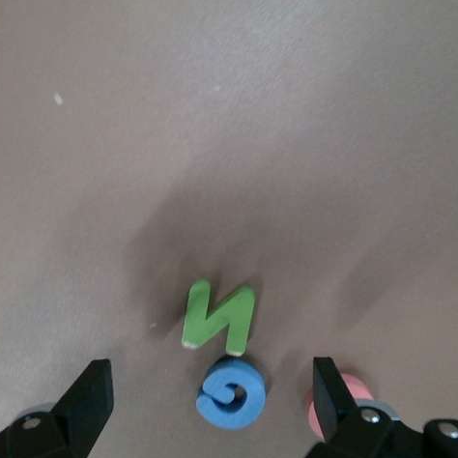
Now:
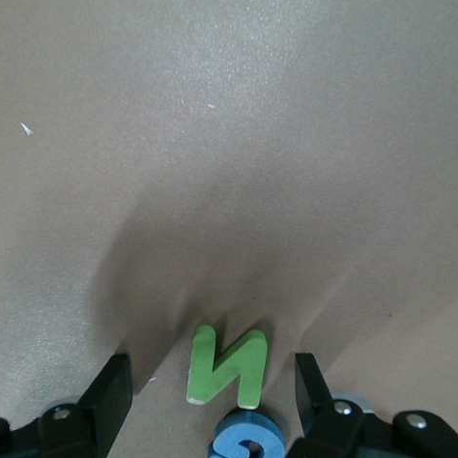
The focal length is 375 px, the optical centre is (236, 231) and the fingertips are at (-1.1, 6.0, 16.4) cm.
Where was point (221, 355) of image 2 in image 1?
[214, 306]
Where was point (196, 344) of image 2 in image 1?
[192, 295]
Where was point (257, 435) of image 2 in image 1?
[242, 379]
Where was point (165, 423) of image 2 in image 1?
[162, 365]
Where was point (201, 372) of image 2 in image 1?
[195, 319]
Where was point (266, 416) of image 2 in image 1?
[251, 364]
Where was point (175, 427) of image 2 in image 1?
[170, 369]
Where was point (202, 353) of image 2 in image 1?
[197, 302]
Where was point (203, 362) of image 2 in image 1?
[197, 311]
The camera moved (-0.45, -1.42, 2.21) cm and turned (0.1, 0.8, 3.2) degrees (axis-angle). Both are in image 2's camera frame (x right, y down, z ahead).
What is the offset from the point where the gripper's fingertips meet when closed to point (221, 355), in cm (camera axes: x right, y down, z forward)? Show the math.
In image 1: (214, 306)
Lens distortion: small
Corrected for the turn = (214, 306) rotated by (-0.1, -0.8, -3.2) degrees = (213, 308)
Disparity in y = 308 − 355 = -47 px
Pixels from centre = 308 − 231 = 77 px
Depth = (focal length × move down − pixels from centre × move ahead) ÷ disparity = (375 × (-1.42) − 77 × 2.21) ÷ (-47) = (-532.5 − 170.17) ÷ (-47) = -702.67 ÷ (-47) = 15.0 cm
Right of the camera = (x − centre x) × depth ÷ focal length = (221 − 236) × 15.0 ÷ 375 = -0.6 cm
Down from the camera = (y − centre y) × depth ÷ focal length = (355 − 231) × 15.0 ÷ 375 = 5.0 cm
Offset = (right, down, depth) − fingertips = (-0.6, 5.0, 15.0) − (-1.1, 6.0, 16.4) = (0.5, -1.0, -1.4) cm
If I closed now, would that point be between the fingertips? maybe
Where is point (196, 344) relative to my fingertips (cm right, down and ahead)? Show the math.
In image 1: (192, 295)
Lens distortion: small
Corrected for the turn = (192, 295) rotated by (-0.1, -0.8, -3.2) degrees = (190, 298)
Disparity in y = 298 − 344 = -46 px
Pixels from centre = 298 − 231 = 67 px
Depth = (focal length × move down − pixels from centre × move ahead) ÷ disparity = (375 × (-1.42) − 67 × 2.21) ÷ (-46) = (-532.5 − 148.07) ÷ (-46) = -680.57 ÷ (-46) = 14.8 cm
Right of the camera = (x − centre x) × depth ÷ focal length = (196 − 236) × 14.8 ÷ 375 = -1.6 cm
Down from the camera = (y − centre y) × depth ÷ focal length = (344 − 231) × 14.8 ÷ 375 = 4.5 cm
Offset = (right, down, depth) − fingertips = (-1.6, 4.5, 14.8) − (-1.1, 6.0, 16.4) = (-0.5, -1.5, -1.6) cm
If I closed now, would that point be between the fingertips? maybe
